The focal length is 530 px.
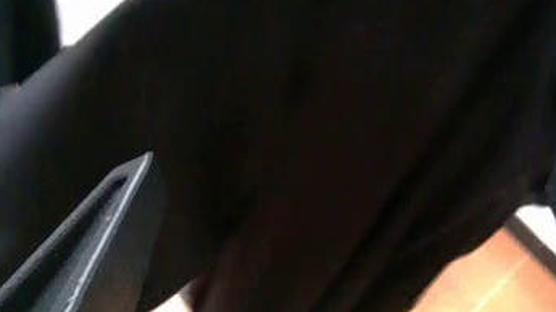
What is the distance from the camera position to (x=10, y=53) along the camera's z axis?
39.9 cm

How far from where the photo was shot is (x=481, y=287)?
1.473 metres

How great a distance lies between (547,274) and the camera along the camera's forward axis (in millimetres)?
1544

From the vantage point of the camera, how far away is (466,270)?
1489 mm
